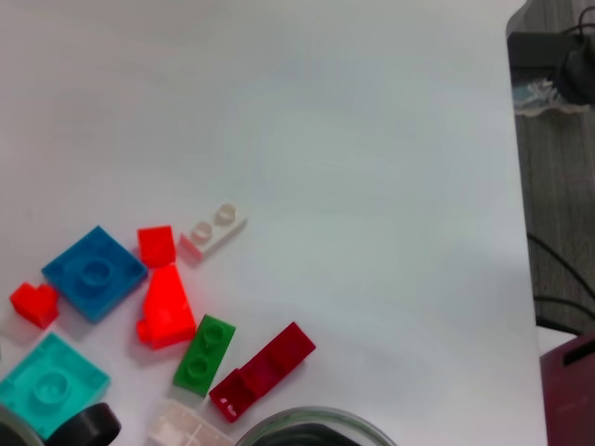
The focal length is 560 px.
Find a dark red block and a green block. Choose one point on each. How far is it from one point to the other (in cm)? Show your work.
Dark red block: pixel (262, 371), depth: about 24.3 cm
Green block: pixel (203, 351), depth: about 24.2 cm
Difference in the image plane: about 2.7 cm
Depth difference = 24.3 - 24.2 = 0.1 cm
Distance = sqrt(difference in the image plane^2 + depth difference^2) = sqrt(2.7^2 + 0.1^2) = 2.7 cm
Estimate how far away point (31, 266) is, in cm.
25.5
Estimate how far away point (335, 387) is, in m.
0.25
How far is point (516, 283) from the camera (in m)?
0.30
